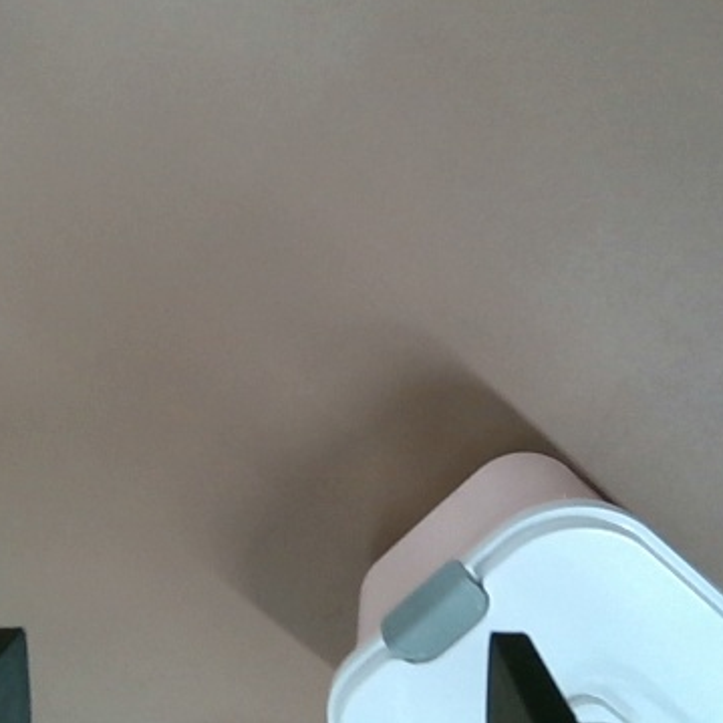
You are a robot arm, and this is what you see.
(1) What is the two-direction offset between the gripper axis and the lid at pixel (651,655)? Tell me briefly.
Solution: Move the gripper 8.3 inches right and 5.0 inches down.
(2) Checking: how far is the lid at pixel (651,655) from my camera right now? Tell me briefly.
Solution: About 17.9 inches from the camera.
